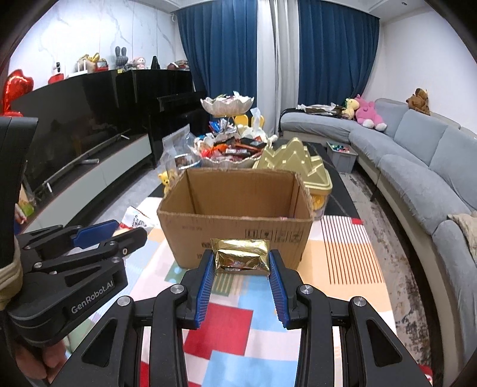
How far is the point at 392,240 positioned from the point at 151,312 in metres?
1.263

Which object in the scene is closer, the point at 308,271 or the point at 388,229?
the point at 308,271

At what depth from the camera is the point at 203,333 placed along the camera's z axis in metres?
0.239

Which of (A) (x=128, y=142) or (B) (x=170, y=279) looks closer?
(B) (x=170, y=279)

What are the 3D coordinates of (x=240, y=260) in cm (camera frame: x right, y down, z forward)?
(0.0, 3.5, 11.2)

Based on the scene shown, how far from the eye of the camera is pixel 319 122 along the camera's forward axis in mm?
1634

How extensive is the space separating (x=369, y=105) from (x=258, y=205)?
256.8cm

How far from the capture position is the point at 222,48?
1.848 m

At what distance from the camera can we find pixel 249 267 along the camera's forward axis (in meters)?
0.110

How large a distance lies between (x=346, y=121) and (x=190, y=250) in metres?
2.146

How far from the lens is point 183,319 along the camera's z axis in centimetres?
6.4

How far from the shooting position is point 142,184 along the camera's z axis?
58.99 inches

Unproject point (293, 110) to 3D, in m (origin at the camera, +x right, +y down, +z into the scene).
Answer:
(0.632, -1.155, 1.967)

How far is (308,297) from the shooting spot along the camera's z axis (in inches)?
2.79

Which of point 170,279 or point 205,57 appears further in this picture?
point 205,57

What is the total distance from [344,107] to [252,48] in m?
1.469

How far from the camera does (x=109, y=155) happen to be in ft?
3.784
